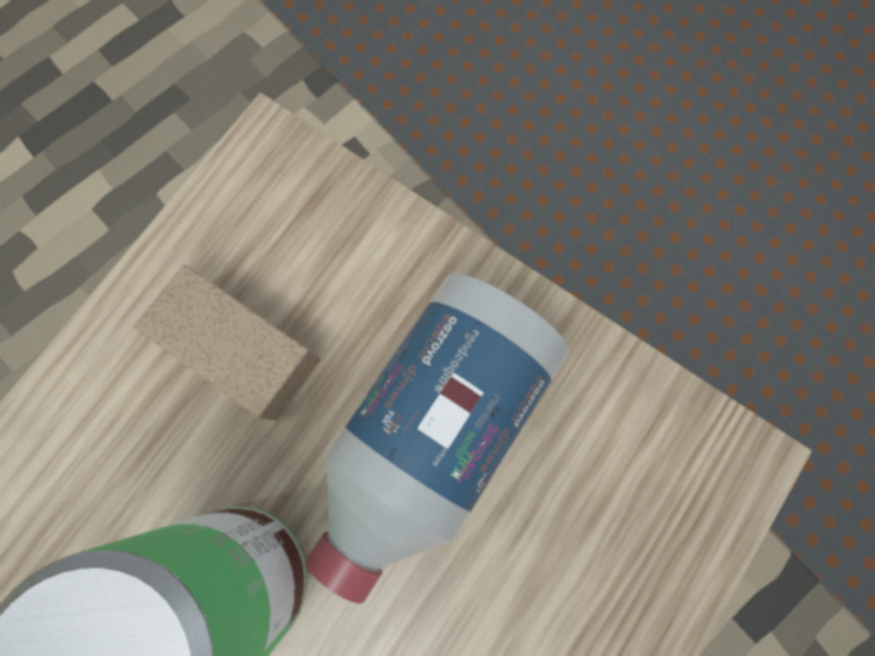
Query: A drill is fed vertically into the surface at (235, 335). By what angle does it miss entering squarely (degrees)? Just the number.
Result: 0
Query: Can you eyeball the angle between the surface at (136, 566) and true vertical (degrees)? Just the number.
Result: 45
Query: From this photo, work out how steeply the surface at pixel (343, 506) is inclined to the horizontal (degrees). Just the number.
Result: 47
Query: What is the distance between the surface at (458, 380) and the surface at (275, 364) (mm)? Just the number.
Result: 89
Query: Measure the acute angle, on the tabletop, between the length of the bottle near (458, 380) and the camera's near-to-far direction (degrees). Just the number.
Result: 34
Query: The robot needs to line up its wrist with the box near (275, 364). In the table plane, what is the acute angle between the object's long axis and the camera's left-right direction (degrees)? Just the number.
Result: 34
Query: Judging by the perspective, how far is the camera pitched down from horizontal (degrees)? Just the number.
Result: 79
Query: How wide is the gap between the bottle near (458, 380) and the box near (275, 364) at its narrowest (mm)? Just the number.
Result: 34
